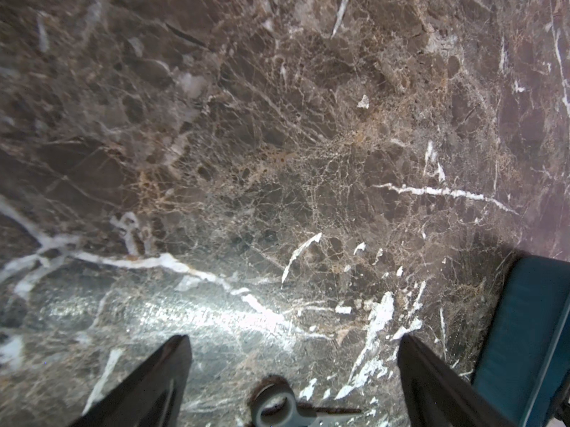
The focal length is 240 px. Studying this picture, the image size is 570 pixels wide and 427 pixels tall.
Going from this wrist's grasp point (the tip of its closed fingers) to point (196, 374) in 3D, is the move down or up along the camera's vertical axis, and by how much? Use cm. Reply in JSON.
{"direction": "down", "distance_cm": 4.3}

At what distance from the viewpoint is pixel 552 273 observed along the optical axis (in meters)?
0.297

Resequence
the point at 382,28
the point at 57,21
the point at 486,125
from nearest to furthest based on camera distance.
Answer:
the point at 57,21
the point at 382,28
the point at 486,125

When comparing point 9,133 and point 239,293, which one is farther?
point 239,293

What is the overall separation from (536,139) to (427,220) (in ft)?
0.706

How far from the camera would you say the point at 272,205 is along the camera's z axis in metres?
0.149

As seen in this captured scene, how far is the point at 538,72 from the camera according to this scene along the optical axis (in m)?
0.259

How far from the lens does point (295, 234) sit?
16.1 cm

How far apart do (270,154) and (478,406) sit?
128 mm

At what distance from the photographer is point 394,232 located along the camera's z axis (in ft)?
0.676

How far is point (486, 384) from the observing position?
334 millimetres

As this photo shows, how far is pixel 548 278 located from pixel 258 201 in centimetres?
39.6

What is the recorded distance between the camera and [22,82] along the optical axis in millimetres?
94

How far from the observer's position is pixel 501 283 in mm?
335

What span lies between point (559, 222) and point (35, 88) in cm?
64.1

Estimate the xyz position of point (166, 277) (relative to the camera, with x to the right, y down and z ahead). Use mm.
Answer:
(-63, 32, 131)

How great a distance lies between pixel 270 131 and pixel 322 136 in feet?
0.120

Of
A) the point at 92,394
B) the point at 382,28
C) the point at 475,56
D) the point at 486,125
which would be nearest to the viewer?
the point at 92,394

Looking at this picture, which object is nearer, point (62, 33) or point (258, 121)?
point (62, 33)

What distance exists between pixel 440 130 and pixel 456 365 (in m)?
0.306

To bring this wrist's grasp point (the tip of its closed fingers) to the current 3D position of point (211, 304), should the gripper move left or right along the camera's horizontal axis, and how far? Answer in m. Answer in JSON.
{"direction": "left", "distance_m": 0.047}

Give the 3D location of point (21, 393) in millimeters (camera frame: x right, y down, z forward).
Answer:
(-120, 77, 114)

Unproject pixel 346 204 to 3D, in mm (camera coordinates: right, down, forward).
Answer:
(46, -6, 176)

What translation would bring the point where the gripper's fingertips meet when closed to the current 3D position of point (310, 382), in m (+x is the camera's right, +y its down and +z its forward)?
(0.018, 0.081, 0.103)

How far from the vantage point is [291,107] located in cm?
14.2

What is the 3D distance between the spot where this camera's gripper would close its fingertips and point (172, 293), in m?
0.076

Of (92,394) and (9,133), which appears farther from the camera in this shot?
(92,394)
